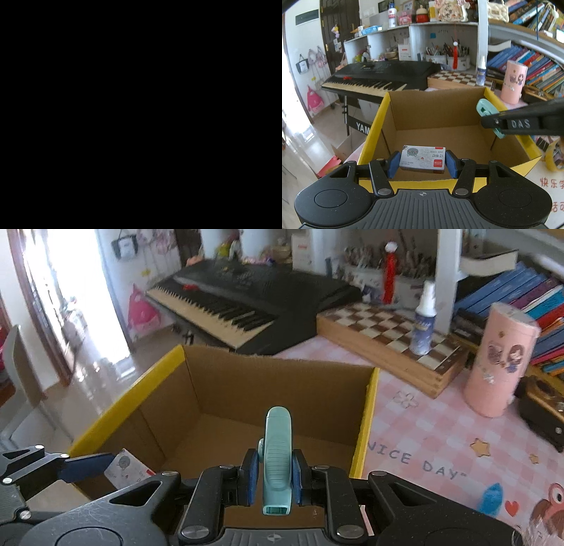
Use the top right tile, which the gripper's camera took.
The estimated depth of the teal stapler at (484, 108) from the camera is 7.2 inches.
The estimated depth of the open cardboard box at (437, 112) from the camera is 12.7 inches.
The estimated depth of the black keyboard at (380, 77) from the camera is 25.6 inches.
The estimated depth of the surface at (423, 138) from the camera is 12.9 inches.
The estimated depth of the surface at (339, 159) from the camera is 34.8 inches.
